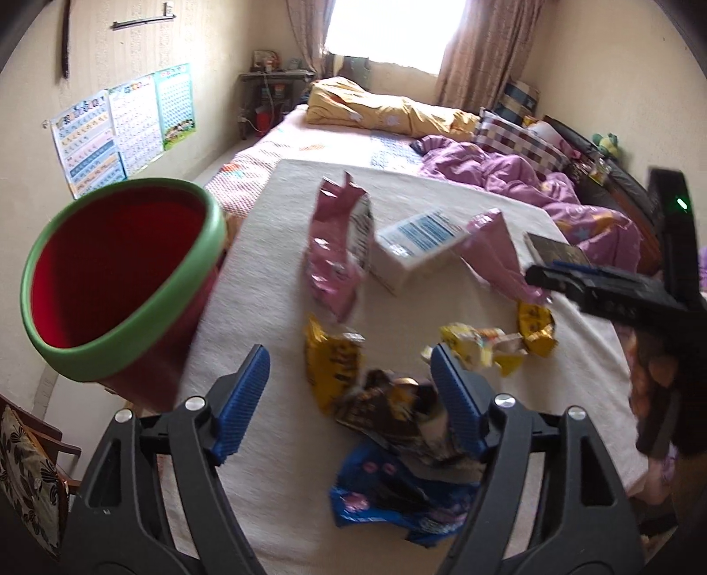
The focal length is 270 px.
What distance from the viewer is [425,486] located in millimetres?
128

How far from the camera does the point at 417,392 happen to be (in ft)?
0.461

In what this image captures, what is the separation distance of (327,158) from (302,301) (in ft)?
3.542

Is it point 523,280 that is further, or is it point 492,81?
point 492,81

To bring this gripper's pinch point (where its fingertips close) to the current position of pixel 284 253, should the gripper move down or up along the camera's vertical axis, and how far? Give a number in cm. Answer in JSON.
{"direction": "up", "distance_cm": 5.8}

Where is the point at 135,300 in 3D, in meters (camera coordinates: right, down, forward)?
(-0.295, 0.031, 0.283)

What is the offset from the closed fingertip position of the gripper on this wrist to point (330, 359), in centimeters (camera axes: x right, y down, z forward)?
(-1.3, 1.5, 2.9)

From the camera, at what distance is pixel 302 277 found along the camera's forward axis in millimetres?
244

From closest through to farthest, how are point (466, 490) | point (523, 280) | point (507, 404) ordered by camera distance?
point (507, 404), point (466, 490), point (523, 280)

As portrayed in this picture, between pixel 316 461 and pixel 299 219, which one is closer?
pixel 316 461

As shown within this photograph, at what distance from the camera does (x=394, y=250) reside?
233 mm

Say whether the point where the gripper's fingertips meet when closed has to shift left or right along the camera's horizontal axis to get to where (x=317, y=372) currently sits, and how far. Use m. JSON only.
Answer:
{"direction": "left", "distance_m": 0.022}

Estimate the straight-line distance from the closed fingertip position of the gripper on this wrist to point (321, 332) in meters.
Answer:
0.035

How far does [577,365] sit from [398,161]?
3.973ft

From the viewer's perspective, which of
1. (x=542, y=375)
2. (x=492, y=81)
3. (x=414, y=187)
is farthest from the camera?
(x=492, y=81)

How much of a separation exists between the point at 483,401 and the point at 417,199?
0.334 metres

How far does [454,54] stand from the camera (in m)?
1.773

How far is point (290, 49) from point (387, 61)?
3.170 feet

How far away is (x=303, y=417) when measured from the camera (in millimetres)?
164

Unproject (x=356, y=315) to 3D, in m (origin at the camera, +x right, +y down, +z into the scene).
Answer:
(0.004, 0.031, 0.226)

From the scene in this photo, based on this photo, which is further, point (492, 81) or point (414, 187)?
point (492, 81)

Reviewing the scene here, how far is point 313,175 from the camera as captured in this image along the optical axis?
1.224 feet

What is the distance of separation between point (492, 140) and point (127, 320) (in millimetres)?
1816

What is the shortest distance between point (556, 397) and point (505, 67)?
2.920 metres

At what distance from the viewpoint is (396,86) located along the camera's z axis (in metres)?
2.193

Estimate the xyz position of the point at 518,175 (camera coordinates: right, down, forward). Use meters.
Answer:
(0.732, -0.445, 0.969)

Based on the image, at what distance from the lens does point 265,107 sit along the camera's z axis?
222.4 cm
